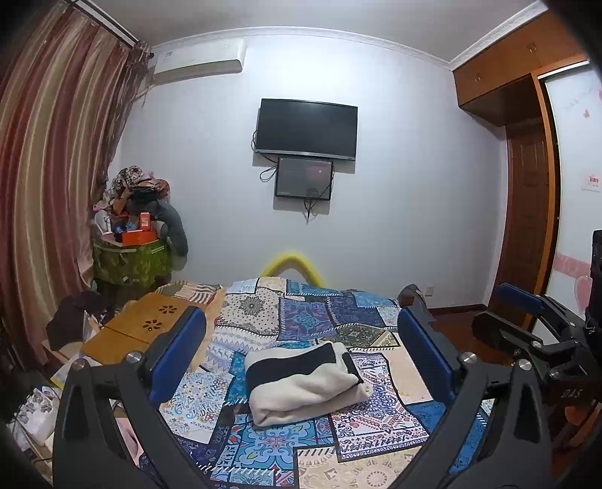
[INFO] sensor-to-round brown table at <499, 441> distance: Not visible.
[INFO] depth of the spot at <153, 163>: 1.59 meters.
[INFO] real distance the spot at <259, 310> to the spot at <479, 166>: 2.33 meters.
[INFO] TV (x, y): <306, 128>
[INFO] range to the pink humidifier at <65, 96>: Not in this picture.
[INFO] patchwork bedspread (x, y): <301, 320>
